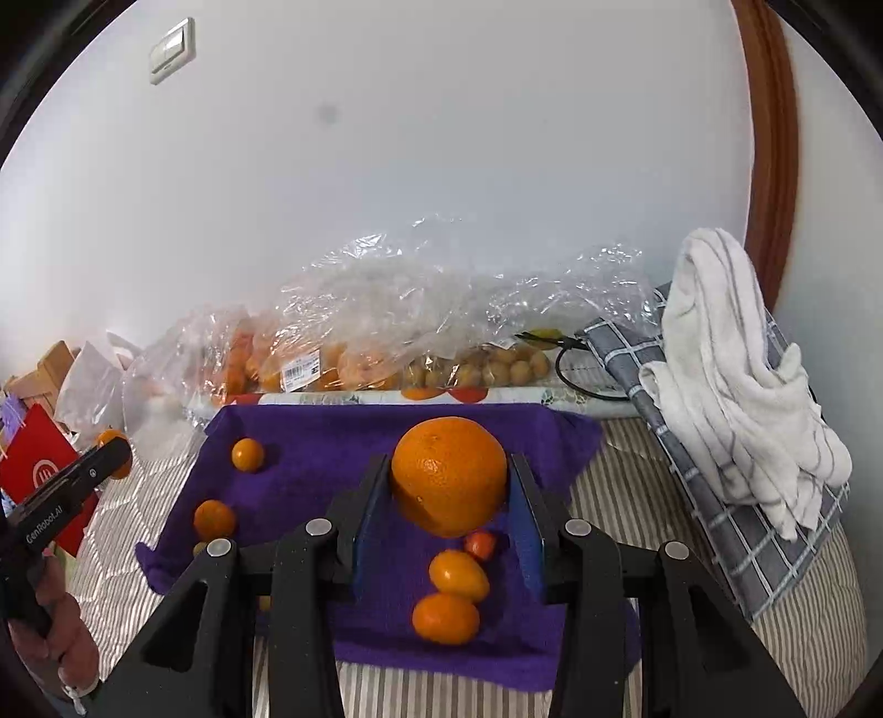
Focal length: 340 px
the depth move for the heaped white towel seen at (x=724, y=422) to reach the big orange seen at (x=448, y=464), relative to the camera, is closer
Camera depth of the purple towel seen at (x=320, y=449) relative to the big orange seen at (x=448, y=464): farther.
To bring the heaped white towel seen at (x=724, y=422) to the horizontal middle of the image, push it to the left.
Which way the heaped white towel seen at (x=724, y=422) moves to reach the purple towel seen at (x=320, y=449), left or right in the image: left.
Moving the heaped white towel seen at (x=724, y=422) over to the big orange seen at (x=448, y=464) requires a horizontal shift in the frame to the left.
